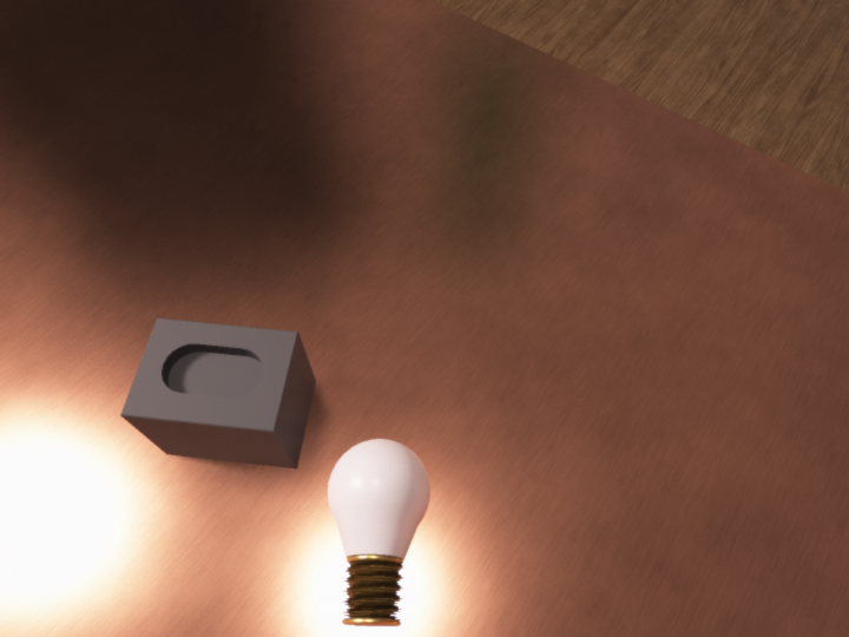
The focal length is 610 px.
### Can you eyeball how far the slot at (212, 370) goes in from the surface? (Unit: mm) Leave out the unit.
8

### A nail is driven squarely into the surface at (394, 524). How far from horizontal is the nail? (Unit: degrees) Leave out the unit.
55

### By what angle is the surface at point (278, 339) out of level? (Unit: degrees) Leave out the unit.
0

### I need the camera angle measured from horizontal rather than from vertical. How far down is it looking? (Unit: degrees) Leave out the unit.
60

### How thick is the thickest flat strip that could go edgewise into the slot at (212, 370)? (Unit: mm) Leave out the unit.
25

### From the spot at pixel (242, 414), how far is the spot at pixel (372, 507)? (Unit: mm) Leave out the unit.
69

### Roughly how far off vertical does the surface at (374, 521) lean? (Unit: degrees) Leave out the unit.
69

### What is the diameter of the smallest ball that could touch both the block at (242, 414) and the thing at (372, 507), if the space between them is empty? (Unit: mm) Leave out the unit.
23

